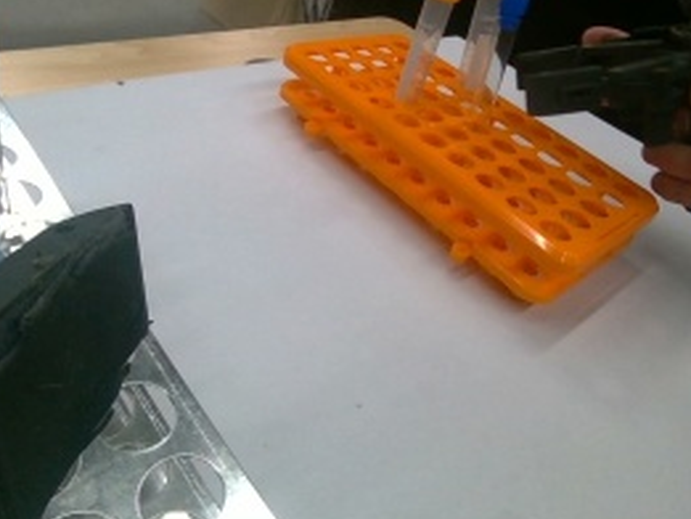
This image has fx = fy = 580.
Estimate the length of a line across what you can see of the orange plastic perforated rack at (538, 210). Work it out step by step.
Actual size ~ 24.0 cm
Edge pixels: (286, 54), (605, 259)
Apparent size = sqrt((605 - 286)**2 + (259 - 54)**2) = 379 px
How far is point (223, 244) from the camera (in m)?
0.30
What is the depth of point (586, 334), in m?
0.32
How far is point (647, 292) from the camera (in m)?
0.36
